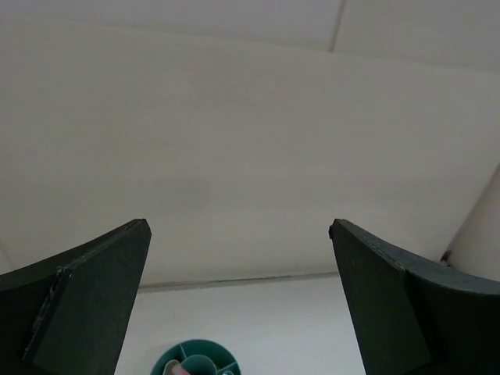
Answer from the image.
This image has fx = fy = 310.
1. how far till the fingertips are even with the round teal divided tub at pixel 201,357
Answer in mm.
20
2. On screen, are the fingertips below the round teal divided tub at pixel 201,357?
no
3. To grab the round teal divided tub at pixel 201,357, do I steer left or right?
left
